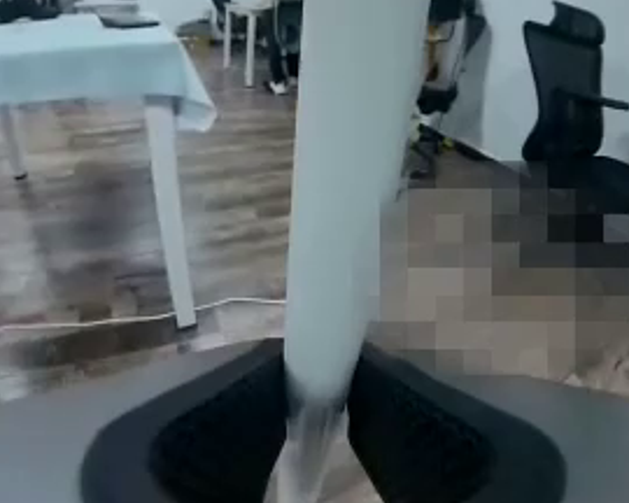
the surface at (257, 15) to the surface at (19, 117) straight line: 2.14m
more distant: the surface at (206, 264) or the surface at (499, 98): The surface at (499, 98)
measured depth of the surface at (229, 292): 1.10m
depth of the surface at (220, 224): 1.36m
